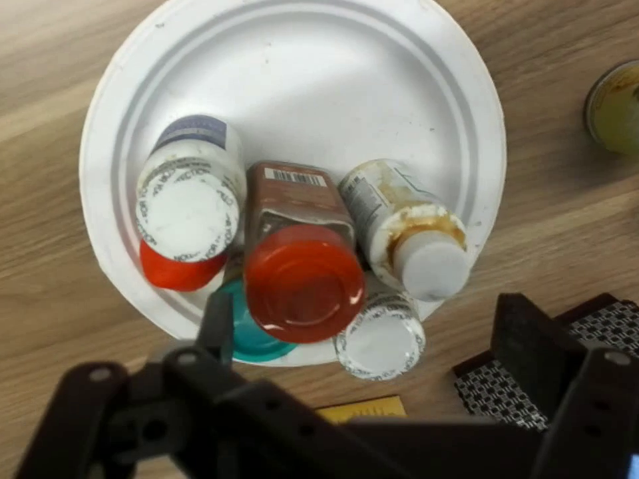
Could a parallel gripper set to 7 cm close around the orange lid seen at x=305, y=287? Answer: Yes
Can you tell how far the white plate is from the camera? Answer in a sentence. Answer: The camera is separated from the white plate by 24.7 cm.
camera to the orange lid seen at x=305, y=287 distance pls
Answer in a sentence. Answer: The range from the camera to the orange lid seen at x=305, y=287 is 17.5 cm.
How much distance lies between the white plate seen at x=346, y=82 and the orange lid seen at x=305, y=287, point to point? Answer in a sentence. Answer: The distance from the white plate seen at x=346, y=82 to the orange lid seen at x=305, y=287 is 12.3 cm.
